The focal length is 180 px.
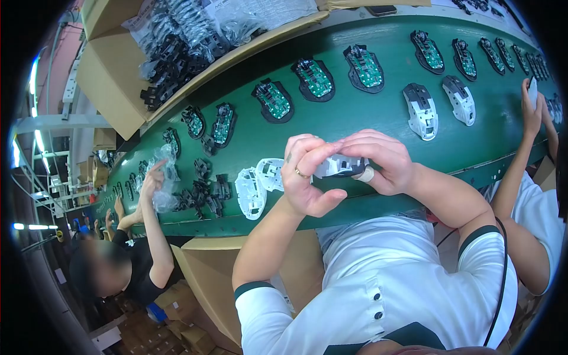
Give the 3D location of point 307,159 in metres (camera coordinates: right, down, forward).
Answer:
(0.021, -0.020, 0.223)

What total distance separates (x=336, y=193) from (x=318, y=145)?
0.070 meters

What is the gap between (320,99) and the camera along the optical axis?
35.5cm

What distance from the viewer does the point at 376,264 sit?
294mm

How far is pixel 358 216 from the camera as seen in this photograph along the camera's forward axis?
349 mm

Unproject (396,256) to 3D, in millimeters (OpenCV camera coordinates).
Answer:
(202, 154, 283)

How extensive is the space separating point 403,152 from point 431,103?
164 mm

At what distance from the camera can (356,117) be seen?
0.339 m

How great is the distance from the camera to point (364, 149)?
0.215 meters

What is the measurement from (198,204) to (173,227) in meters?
0.206

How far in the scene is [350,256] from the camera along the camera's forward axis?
1.137ft

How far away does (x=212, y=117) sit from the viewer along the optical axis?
0.451 metres

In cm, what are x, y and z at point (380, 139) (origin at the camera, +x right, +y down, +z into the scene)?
(12.2, -4.9, 22.5)

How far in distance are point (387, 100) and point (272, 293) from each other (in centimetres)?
43.7

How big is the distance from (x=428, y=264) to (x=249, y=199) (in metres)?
0.396

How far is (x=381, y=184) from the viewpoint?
0.769 ft

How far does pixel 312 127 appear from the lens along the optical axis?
0.377 m

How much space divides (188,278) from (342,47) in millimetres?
874
